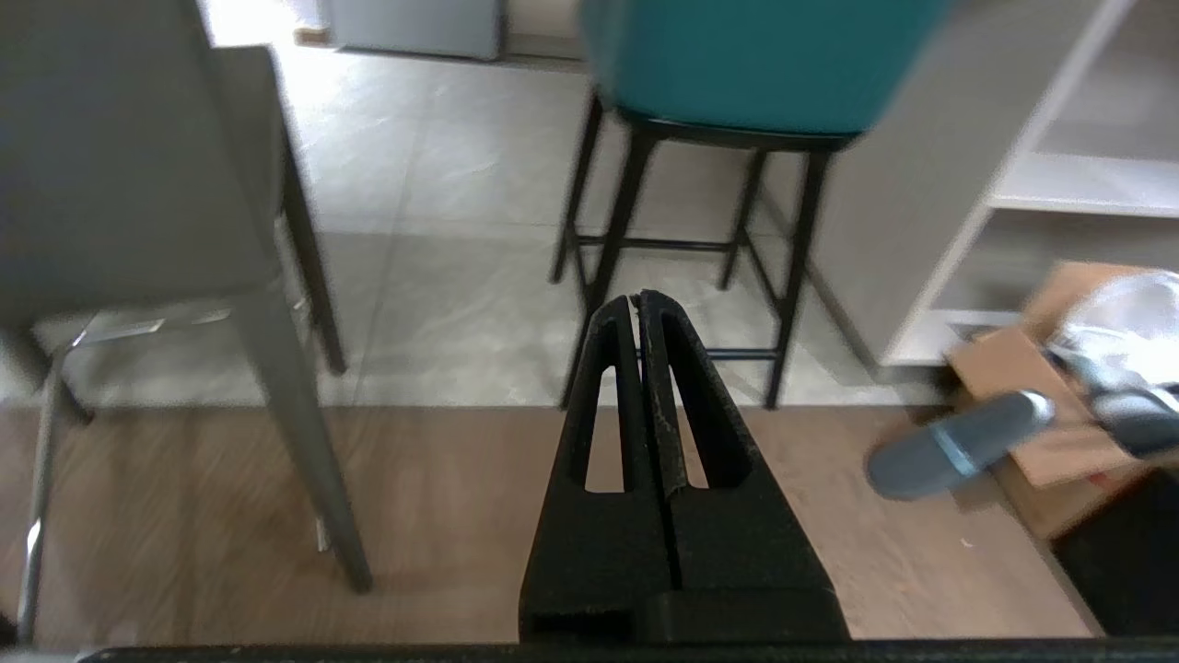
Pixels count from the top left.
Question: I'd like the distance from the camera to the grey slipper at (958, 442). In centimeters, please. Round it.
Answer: 96cm

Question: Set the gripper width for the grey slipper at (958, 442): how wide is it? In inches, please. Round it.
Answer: 4in

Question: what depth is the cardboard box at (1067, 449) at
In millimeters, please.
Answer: 891mm

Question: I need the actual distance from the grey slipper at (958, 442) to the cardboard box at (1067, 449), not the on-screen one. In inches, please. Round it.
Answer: 6in

